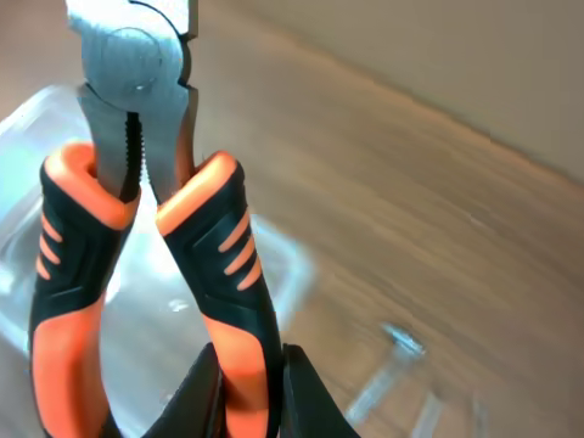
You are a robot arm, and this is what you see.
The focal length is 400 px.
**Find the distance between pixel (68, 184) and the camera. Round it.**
approximately 7 centimeters

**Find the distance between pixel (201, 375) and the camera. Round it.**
approximately 7 centimeters

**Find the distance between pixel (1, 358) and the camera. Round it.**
approximately 36 centimeters

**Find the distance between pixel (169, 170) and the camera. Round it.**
approximately 7 centimeters

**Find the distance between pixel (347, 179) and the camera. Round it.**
approximately 45 centimeters

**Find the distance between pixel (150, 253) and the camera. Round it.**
approximately 41 centimeters

